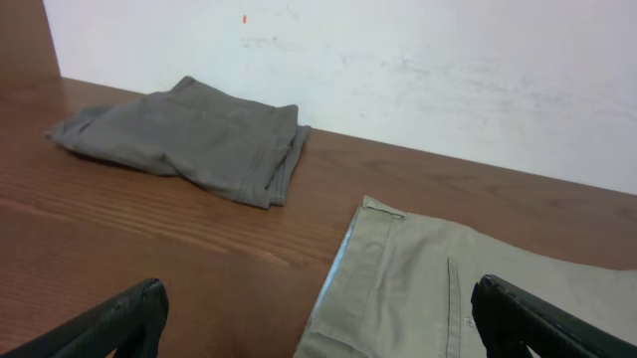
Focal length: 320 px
Q: Does the surface at (54,279) appear closer to the camera than the surface at (179,57) in this picture?
(A) No (B) Yes
A: B
Q: Looking at this photo, is the surface at (265,294) farther from the camera than the surface at (378,152)?
(A) No (B) Yes
A: A
Q: Is the distance from the camera to the surface at (374,29) smaller than the distance from the camera to the surface at (605,307)?
(A) Yes (B) No
A: B
Q: Please report the distance between the lens and the surface at (116,162).
(A) 38.9 cm (B) 55.2 cm (C) 27.4 cm
A: A
